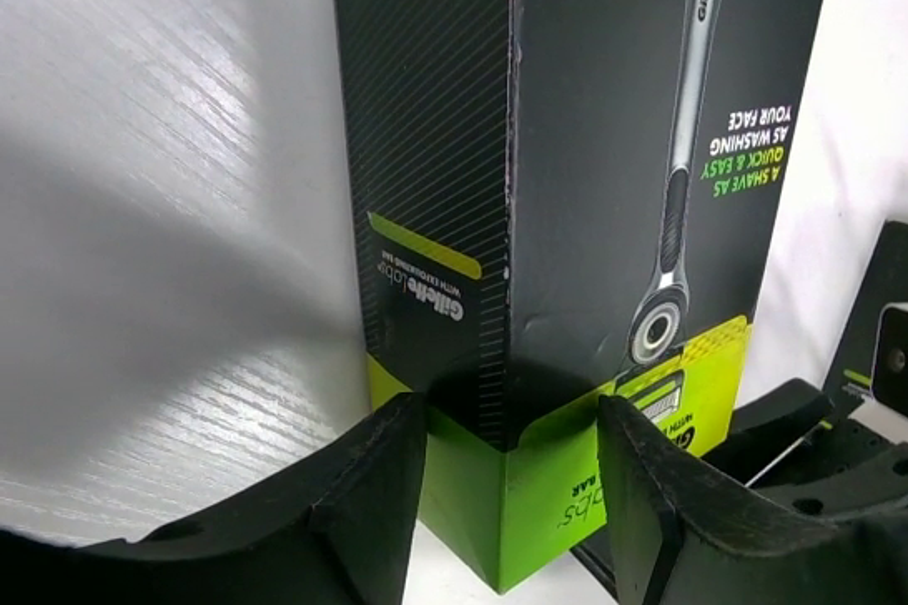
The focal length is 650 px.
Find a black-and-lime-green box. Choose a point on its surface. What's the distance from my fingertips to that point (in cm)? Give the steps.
Where the fingertips would meet: pixel (510, 405), depth ≈ 14.9 cm
Black-and-lime-green box: pixel (574, 97), depth ≈ 10.2 cm
Ahead = object depth - fingertip depth = 10.2 - 14.9 = -4.7 cm
Right of the fingertips ≈ 1.2 cm
Down from the fingertips ≈ -5.4 cm
Distance = √(ahead² + right² + down²) = √((-4.7)² + 1.2² + (-5.4)²) = 7.3 cm
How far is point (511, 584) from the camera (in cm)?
14.1
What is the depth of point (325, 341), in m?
0.151
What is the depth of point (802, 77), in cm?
14.9
